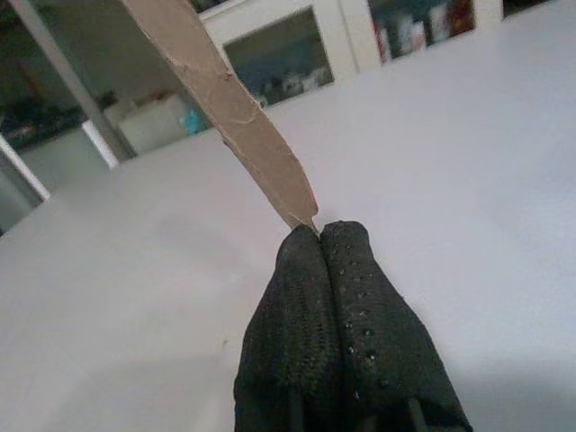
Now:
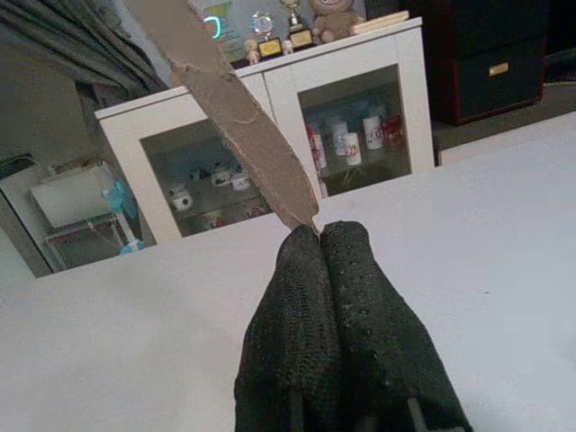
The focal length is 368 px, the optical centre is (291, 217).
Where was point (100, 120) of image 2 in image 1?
hidden
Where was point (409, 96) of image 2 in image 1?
out of view
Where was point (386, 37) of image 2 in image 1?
out of view
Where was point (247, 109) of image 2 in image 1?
moved
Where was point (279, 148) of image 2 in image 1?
moved
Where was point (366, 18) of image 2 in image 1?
out of view
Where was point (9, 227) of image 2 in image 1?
[111, 148]
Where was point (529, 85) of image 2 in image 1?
out of view
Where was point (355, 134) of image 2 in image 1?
[421, 23]
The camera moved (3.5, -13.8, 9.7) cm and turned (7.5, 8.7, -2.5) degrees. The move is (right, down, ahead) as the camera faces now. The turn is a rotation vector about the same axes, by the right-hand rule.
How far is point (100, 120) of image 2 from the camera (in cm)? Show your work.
Same point in image 1: hidden, so can't triangulate
Estimated depth ≈ 76.6 cm
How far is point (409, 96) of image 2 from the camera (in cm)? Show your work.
Same point in image 1: out of view, so can't triangulate
Estimated depth ≈ 84.2 cm
